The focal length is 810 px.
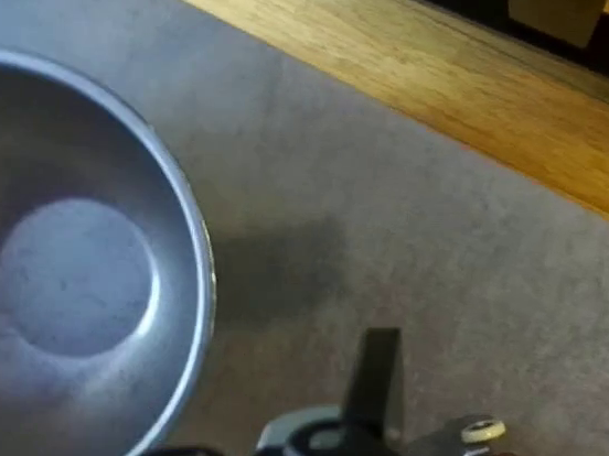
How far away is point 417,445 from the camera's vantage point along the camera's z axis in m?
0.388

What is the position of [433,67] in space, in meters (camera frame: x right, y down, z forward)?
(0.181, -0.226, 1.138)

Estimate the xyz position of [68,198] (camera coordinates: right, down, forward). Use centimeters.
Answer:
(-11.4, -1.4, 43.6)

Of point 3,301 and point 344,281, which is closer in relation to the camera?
point 344,281

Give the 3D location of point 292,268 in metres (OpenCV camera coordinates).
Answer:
(-0.005, 0.020, 0.408)

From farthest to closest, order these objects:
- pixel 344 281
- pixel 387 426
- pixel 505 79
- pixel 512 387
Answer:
pixel 505 79 > pixel 344 281 > pixel 512 387 > pixel 387 426

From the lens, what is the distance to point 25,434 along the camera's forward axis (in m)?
0.423

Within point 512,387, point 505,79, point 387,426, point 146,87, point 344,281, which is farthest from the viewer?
point 505,79

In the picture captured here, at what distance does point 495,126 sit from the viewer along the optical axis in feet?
3.652

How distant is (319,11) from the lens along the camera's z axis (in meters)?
1.182

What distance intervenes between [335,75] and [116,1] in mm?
757

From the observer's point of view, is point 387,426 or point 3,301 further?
point 3,301

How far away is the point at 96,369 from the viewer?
0.431 m

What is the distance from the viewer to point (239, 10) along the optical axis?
1212 millimetres

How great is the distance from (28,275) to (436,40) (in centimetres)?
82.0

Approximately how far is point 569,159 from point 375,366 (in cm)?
101.8

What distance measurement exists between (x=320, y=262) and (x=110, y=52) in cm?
14.9

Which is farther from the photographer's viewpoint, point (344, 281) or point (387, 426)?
point (344, 281)

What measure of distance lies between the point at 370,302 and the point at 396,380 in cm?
25.8

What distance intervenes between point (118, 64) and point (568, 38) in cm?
65.7

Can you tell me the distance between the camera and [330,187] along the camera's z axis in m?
0.405

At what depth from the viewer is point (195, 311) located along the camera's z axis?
374mm

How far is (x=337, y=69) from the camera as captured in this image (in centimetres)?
117.3
